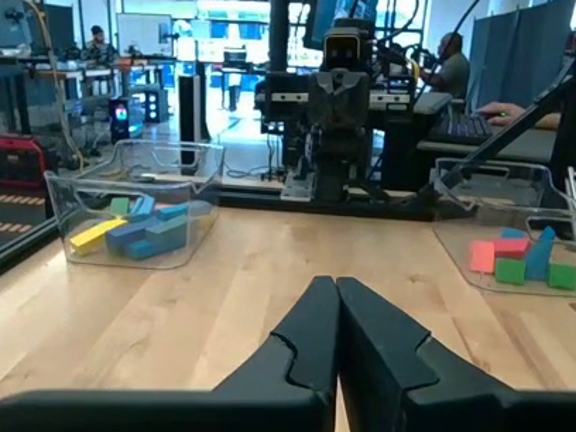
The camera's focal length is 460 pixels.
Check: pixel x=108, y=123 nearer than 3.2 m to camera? No.
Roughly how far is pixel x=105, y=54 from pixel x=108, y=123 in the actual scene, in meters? 0.65 m.
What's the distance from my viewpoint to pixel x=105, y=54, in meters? 4.38 m.
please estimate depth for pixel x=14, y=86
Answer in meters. 4.09 m.
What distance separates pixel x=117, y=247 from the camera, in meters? 0.54 m.
